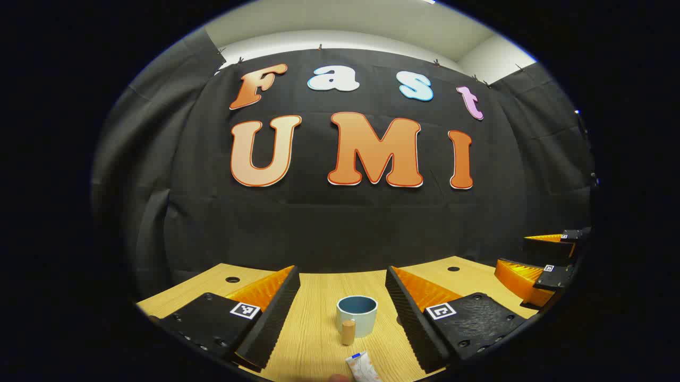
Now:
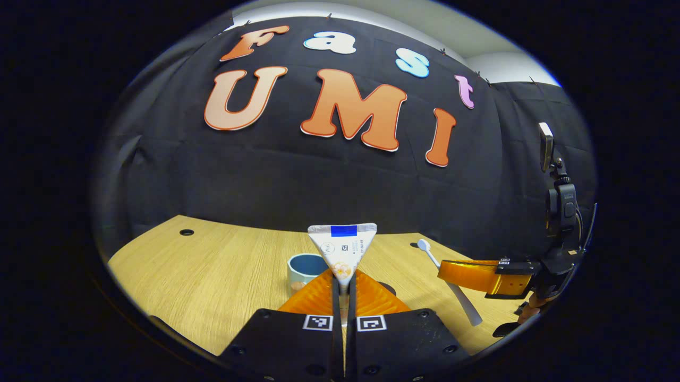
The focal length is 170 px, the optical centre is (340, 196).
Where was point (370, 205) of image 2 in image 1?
[405, 241]
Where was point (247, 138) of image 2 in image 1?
[279, 193]
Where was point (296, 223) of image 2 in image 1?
[338, 266]
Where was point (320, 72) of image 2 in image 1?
[333, 117]
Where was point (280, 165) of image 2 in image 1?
[315, 215]
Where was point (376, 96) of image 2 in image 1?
[391, 133]
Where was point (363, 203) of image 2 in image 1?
[398, 240]
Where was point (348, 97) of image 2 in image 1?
[366, 141]
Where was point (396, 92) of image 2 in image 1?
[409, 124]
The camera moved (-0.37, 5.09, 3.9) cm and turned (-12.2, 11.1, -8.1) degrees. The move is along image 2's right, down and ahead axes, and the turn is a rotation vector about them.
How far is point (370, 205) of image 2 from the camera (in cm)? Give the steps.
In image 1: (405, 241)
Lens distortion: too large to triangulate
Estimated depth: about 66.0 cm
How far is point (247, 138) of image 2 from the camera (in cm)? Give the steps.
In image 1: (279, 193)
Lens distortion: too large to triangulate
Estimated depth: about 49.4 cm
